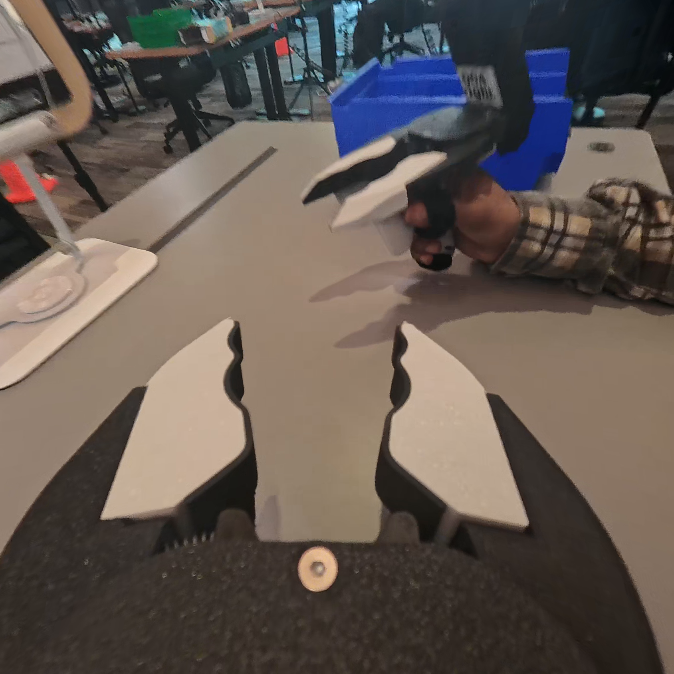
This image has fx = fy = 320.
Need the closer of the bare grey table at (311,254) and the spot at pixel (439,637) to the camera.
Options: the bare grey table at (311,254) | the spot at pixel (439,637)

the spot at pixel (439,637)

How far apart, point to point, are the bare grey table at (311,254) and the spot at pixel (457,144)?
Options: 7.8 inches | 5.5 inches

7.8 inches

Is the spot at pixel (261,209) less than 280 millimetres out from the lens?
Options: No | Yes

No

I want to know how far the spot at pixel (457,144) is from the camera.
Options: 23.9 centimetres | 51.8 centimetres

23.9 centimetres

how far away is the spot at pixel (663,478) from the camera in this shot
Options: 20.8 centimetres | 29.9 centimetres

20.8 centimetres

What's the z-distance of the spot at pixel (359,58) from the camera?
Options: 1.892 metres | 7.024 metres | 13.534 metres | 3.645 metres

3.645 metres

